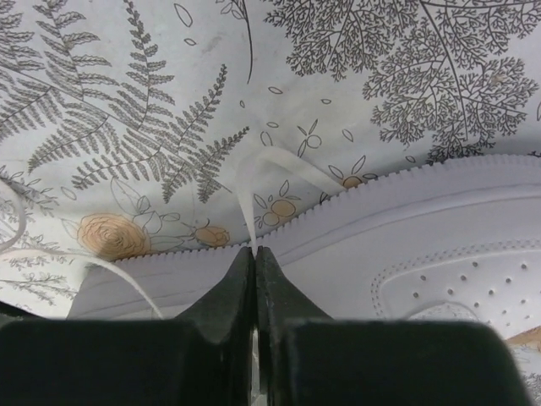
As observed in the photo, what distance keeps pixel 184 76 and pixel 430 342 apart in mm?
137

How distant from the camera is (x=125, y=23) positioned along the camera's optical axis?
0.13 meters

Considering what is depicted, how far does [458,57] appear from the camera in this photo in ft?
0.46

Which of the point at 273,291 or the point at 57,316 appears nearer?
the point at 273,291

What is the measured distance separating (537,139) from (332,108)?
0.305ft

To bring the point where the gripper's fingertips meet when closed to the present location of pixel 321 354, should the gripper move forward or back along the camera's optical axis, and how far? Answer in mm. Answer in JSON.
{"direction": "back", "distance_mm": 117}

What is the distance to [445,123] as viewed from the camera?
159 millimetres

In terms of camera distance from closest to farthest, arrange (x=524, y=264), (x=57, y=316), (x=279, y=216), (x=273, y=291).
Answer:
(x=273, y=291) < (x=524, y=264) < (x=279, y=216) < (x=57, y=316)

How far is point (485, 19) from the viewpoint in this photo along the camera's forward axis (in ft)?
0.43

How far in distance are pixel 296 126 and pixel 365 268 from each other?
0.217ft

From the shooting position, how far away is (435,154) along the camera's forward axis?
169 millimetres

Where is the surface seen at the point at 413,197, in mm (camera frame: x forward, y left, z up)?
(150, -58, 2)

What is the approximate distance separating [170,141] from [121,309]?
0.310 feet

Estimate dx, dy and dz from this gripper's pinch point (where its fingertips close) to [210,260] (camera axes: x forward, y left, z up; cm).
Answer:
(5.1, 2.7, -1.1)

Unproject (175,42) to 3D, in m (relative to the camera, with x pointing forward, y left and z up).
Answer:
(0.136, 0.036, 0.060)

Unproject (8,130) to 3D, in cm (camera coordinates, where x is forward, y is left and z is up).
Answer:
(15.9, 11.8, 3.3)

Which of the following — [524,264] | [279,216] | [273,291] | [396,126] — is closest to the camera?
[273,291]

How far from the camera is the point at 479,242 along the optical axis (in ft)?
0.44

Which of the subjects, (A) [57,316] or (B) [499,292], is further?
(A) [57,316]

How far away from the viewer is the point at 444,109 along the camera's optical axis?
0.15 metres

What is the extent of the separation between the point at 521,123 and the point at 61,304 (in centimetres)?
28.8

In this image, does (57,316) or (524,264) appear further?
(57,316)

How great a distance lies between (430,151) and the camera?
0.551 feet

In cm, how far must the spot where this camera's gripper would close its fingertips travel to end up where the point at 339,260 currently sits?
3.4

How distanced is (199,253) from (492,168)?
0.15 metres

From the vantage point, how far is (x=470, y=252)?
0.436ft

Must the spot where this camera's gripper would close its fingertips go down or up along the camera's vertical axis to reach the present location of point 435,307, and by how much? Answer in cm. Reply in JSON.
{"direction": "down", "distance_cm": 1.8}
